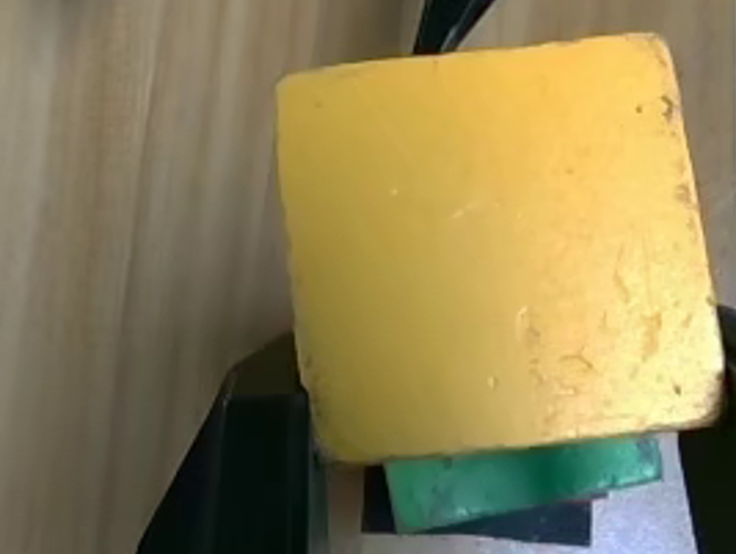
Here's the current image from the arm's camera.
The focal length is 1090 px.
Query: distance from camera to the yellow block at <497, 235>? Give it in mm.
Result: Roughly 113 mm.
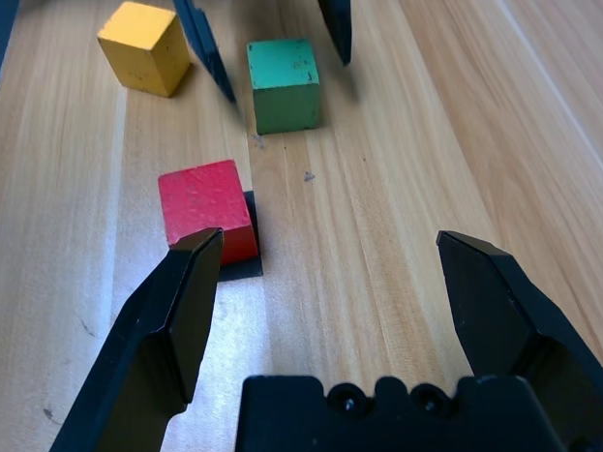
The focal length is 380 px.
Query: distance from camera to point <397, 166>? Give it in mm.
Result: Roughly 249 mm.
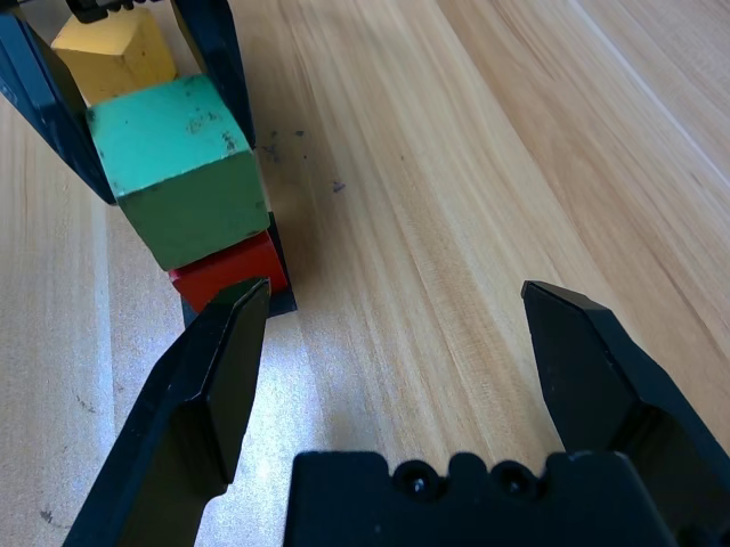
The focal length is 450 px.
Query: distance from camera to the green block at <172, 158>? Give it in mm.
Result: Roughly 130 mm.
